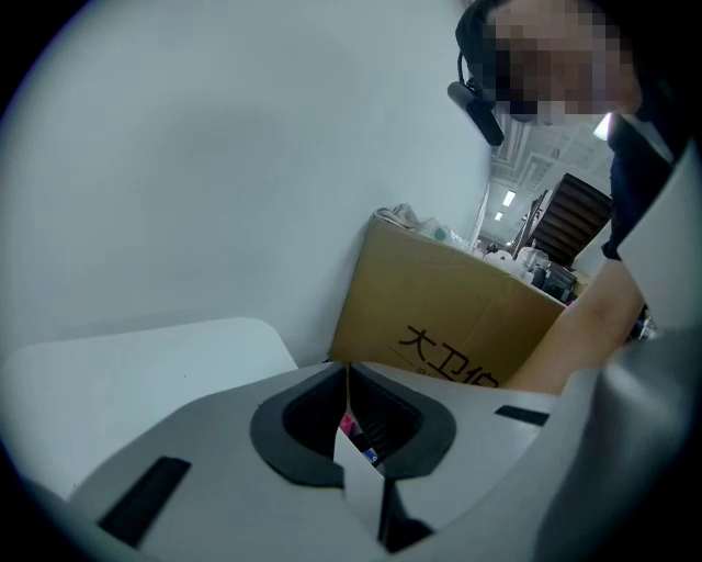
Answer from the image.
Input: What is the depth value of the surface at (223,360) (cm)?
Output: 12.7 cm
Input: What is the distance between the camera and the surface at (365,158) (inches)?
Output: 12.9 in
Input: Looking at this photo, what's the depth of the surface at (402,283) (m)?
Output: 0.384 m
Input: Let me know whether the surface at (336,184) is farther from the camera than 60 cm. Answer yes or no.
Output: no
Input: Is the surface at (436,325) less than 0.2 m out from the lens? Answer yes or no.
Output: no
